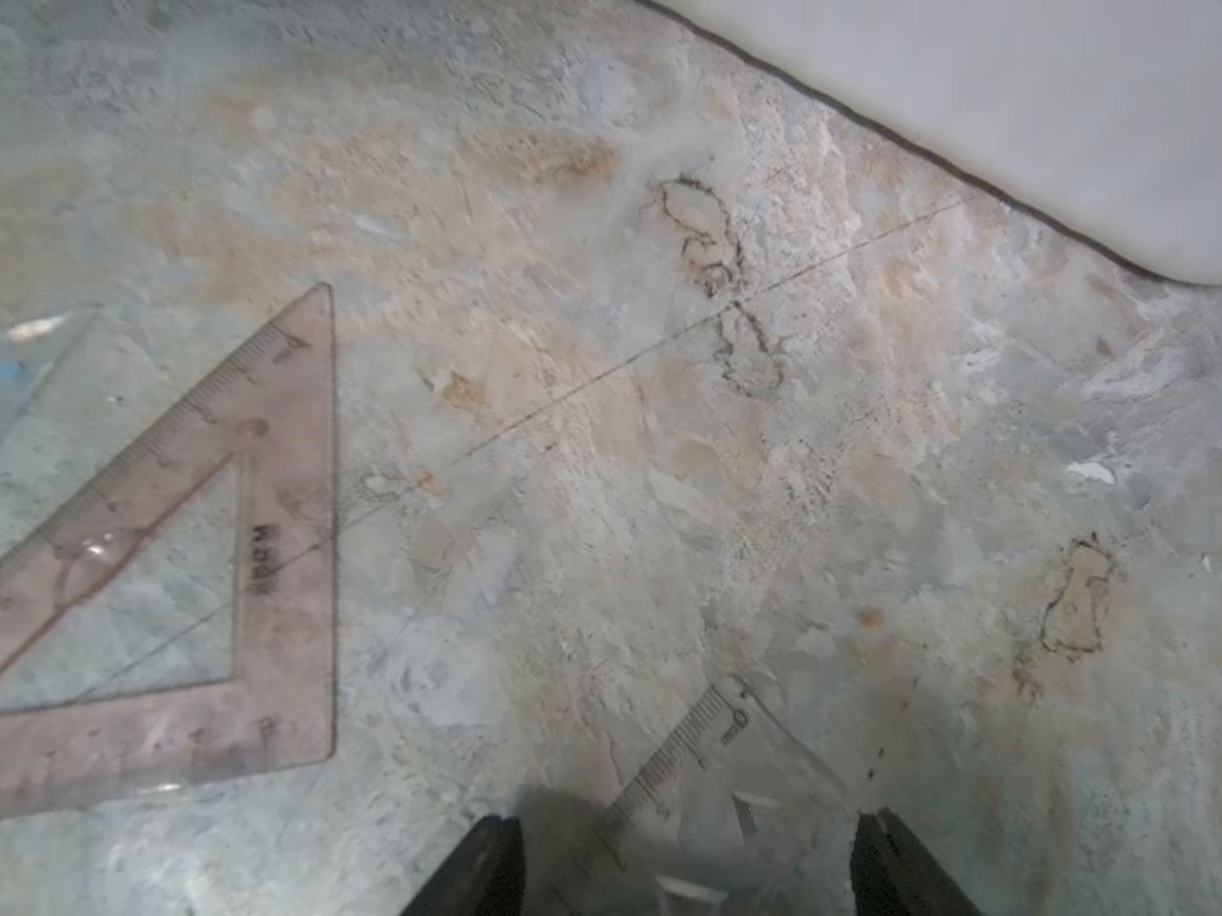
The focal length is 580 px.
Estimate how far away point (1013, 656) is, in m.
0.123
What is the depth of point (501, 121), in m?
0.135
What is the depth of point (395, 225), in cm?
12.4
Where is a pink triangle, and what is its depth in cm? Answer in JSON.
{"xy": [190, 575], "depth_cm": 10.0}
